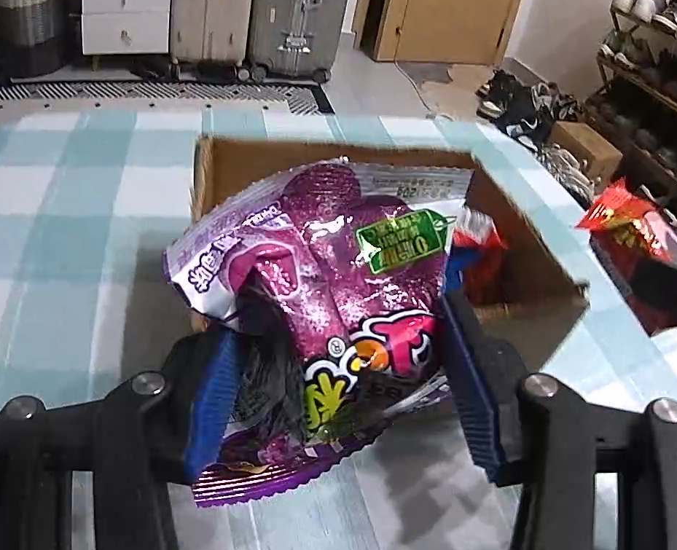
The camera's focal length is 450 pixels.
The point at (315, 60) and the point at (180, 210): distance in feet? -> 7.2 ft.
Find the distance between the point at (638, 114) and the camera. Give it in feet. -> 6.3 ft.
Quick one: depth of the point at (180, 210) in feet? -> 1.6 ft.
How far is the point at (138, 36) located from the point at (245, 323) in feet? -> 8.1 ft.
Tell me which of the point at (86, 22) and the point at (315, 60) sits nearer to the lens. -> The point at (86, 22).
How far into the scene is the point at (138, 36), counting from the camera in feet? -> 6.4 ft.
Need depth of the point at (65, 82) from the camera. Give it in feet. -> 6.3 ft.
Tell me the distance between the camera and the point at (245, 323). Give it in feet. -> 0.3 ft.
